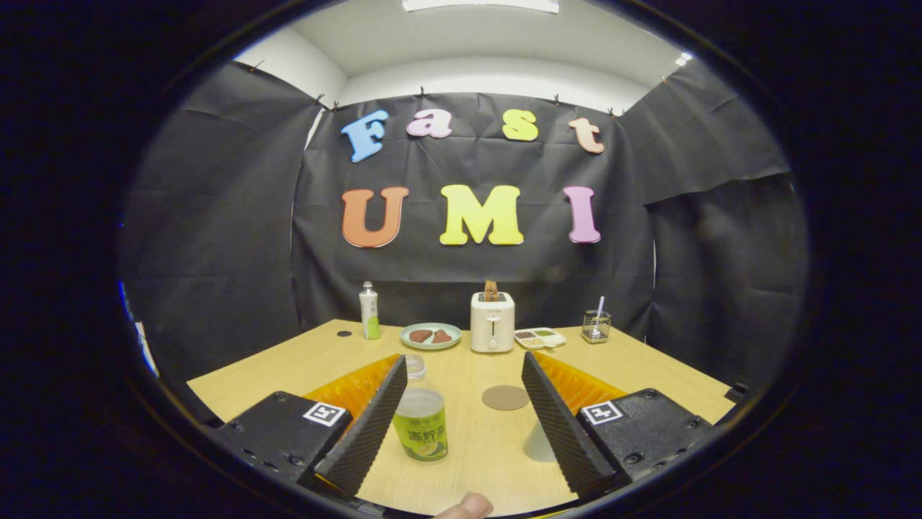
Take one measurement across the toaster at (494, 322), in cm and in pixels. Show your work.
Actual size ≈ 11.8 cm
Opposite edges: (470, 322), (513, 322)
Size in the image = 513 - 470 = 43 px
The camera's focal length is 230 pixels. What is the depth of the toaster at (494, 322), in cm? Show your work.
Distance = focal length × actual size / size in the image = 230 × 11.8 / 43 = 63.1 cm
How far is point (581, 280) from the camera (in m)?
0.931
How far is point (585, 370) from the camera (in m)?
0.446
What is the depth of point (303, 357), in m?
0.452
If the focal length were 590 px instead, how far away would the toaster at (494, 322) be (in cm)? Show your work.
Distance = focal length × actual size / size in the image = 590 × 11.8 / 43 = 161.9 cm
